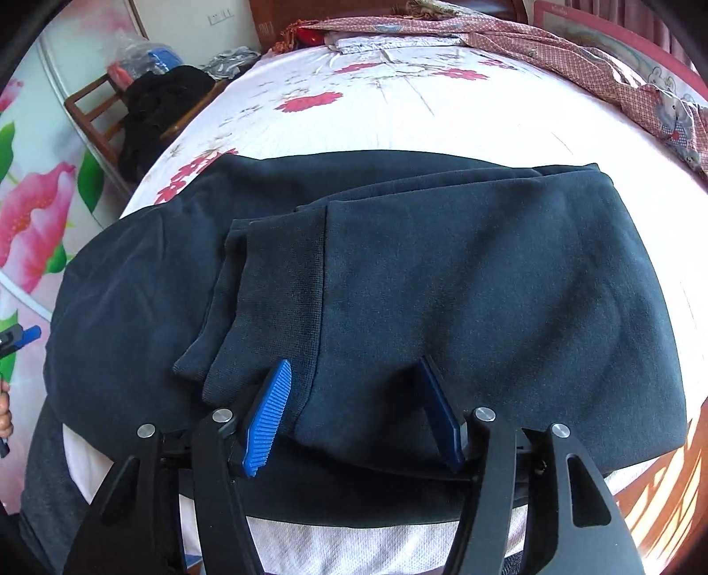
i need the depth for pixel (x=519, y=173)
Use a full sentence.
The distance between the lens and pixel (x=519, y=173) is 0.149 m.
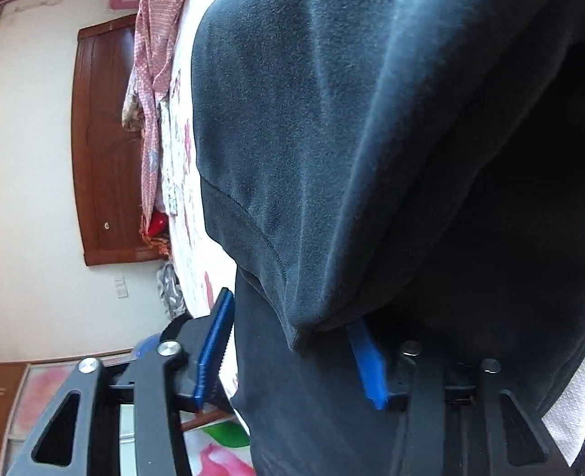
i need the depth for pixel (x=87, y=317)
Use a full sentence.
The distance between the lens and pixel (x=87, y=317) is 1.711 m.
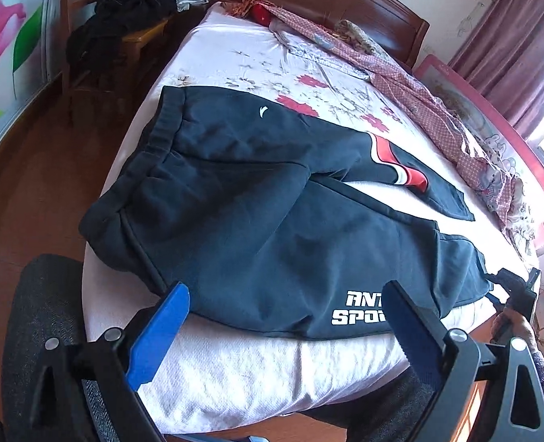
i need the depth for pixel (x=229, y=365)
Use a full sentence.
The distance between the lens and pixel (x=229, y=365) is 0.203 m.
